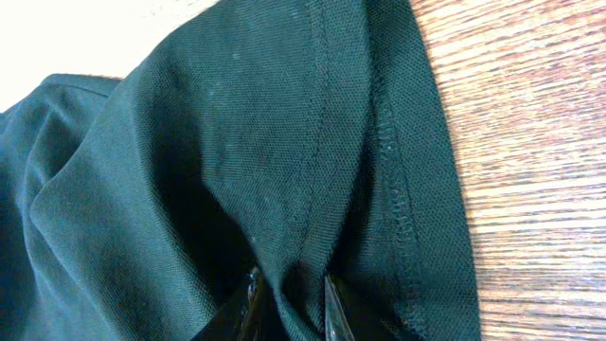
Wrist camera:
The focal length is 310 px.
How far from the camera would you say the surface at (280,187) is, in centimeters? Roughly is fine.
10 cm

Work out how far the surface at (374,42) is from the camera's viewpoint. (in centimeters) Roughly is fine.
10 cm

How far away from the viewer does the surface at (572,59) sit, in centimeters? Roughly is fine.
8 cm

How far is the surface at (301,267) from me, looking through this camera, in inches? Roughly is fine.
4 in

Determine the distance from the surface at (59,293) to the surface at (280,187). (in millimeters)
150 mm

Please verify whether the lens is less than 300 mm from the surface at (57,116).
yes

